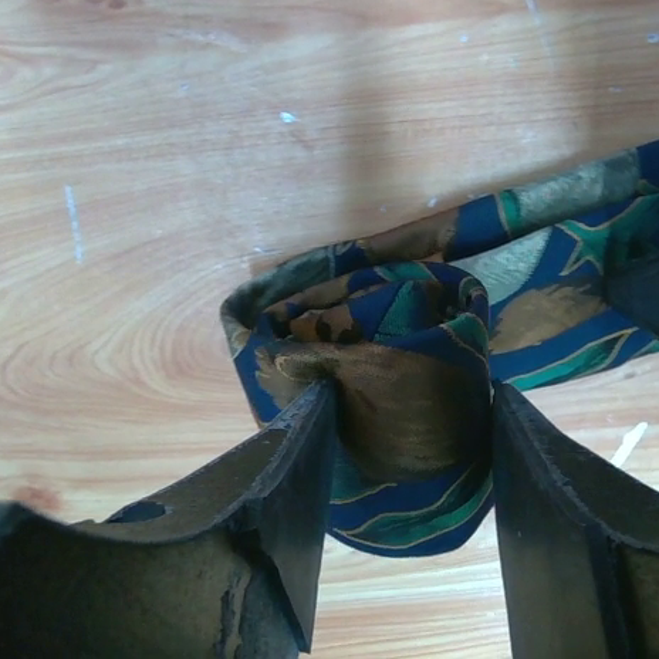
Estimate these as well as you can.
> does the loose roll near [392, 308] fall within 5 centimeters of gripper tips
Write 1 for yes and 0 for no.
1
